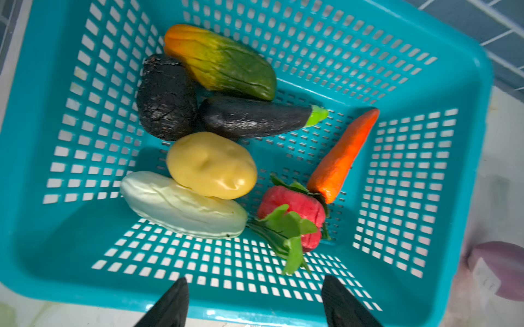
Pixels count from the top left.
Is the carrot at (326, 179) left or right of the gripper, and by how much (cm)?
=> Right 8.7 centimetres
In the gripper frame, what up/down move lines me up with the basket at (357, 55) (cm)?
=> Up 10.9 centimetres
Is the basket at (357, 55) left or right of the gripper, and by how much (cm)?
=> Right 10.7 centimetres
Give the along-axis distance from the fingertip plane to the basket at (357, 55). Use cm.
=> 15.6 centimetres
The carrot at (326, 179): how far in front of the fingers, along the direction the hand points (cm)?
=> 13.1 centimetres
